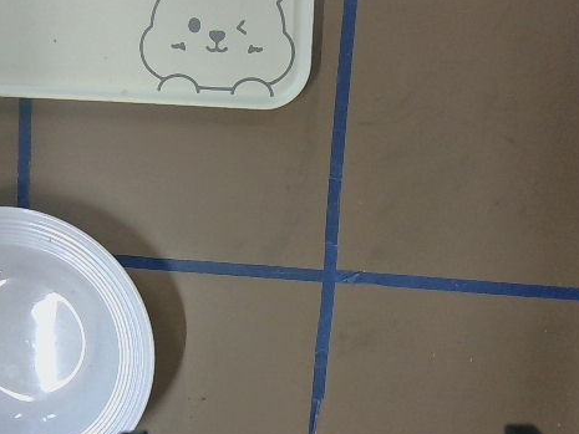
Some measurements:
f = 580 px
Could you estimate how far the spot at pixel (x=508, y=392) is from the camera? Roughly is fine.
Approx. 46 cm

100 cm: is the spot at pixel (x=222, y=330) farther than that from the camera? Answer yes or no.
No

What's the distance to the spot at pixel (x=432, y=182) from the camera position? Roughly is fine.
Approx. 44 cm

Depth of the spot at pixel (x=456, y=241) from the viewer? Roughly is fine.
Approx. 45 cm

